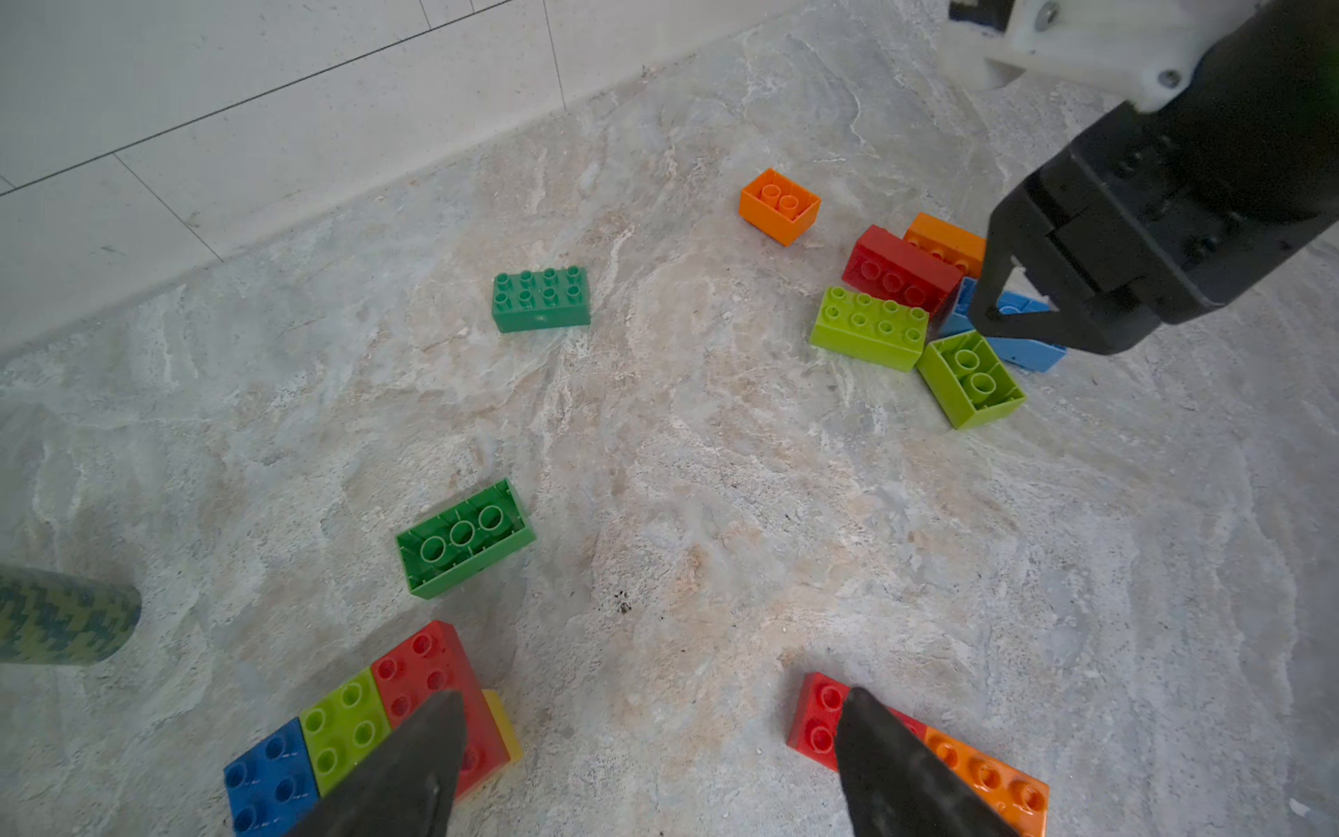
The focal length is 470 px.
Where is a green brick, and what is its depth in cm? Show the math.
Location: (872, 329)
Edge pixels: (818, 314), (923, 343)
Apparent size = √((923 - 818)² + (343 - 314)²) = 109 px
Physical size ≈ 6.1 cm
Depth = focal length × physical size / apparent size = 470 × 6.1 / 109 = 26.3 cm
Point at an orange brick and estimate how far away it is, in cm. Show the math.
Location: (778, 207)
Edge pixels: (748, 185), (809, 226)
Apparent size = √((809 - 748)² + (226 - 185)²) = 73 px
Physical size ≈ 5.4 cm
Depth = focal length × physical size / apparent size = 470 × 5.4 / 73 = 34.8 cm
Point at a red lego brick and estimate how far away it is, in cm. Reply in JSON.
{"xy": [895, 271], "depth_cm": 28.9}
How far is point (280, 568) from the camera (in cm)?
25.8
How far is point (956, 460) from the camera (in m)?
0.26
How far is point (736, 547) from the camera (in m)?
0.25
